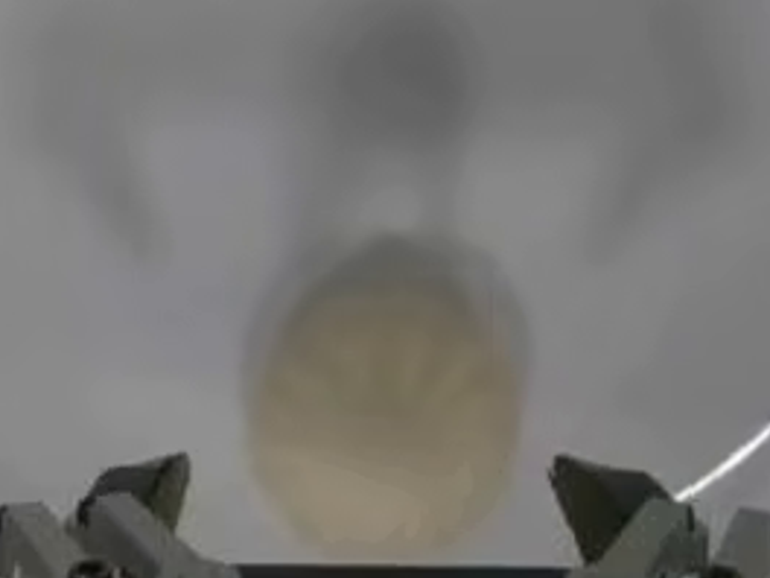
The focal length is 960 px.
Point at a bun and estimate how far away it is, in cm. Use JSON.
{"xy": [386, 401], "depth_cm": 29.6}
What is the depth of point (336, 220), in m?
0.295
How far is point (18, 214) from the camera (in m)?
0.286
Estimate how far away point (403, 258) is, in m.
0.297
